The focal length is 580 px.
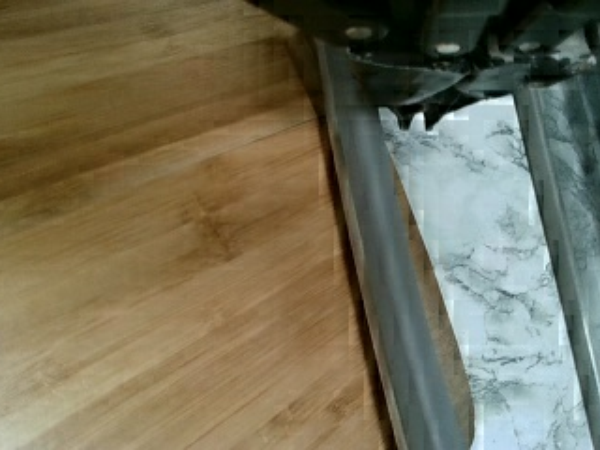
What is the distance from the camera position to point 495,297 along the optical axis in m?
0.254

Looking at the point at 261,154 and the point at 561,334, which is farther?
the point at 561,334

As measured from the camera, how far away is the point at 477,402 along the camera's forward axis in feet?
0.769

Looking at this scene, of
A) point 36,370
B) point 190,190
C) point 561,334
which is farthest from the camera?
point 561,334

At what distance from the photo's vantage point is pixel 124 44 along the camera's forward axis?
16.0cm

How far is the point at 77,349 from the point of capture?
13.7cm

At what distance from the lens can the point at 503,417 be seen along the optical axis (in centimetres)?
24.1

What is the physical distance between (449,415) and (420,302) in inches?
1.32

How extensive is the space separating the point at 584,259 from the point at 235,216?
20.0cm

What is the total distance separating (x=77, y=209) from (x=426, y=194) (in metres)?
0.147

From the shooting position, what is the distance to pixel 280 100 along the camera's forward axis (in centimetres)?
18.6

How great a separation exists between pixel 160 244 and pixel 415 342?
0.259 ft

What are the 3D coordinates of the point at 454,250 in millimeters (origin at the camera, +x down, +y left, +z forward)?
(11, -66, 245)

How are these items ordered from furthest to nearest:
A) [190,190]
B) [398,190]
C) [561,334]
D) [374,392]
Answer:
[561,334] > [398,190] > [374,392] > [190,190]

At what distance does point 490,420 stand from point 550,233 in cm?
10.2

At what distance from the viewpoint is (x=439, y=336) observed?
0.201 m

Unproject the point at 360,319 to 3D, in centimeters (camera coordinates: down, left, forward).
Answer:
(3.0, -2.0, 18.5)

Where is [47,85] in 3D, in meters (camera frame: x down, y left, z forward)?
(-0.035, 0.062, 0.146)

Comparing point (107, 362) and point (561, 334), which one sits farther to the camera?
point (561, 334)

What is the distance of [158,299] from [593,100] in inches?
9.81

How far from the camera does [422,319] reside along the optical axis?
0.174 m

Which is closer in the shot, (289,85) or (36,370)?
(36,370)

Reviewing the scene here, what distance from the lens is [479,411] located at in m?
0.234
